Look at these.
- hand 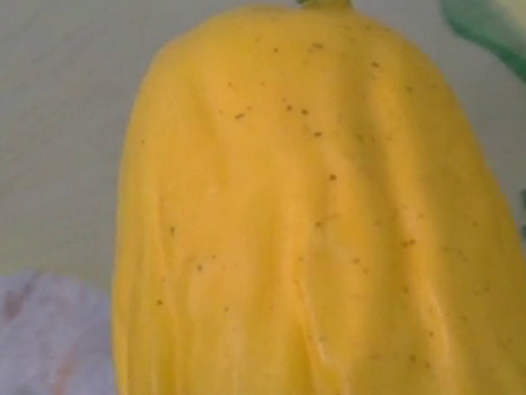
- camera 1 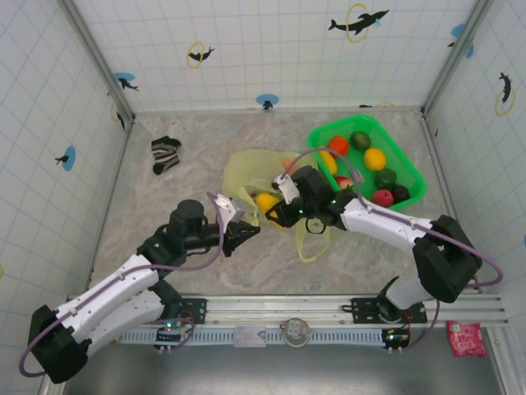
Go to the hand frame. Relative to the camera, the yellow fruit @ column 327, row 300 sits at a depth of 68 mm.
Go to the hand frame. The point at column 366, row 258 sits 69 mm from the camera.
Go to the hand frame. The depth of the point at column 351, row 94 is 78 mm.
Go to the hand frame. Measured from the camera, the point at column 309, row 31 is 83 mm away.
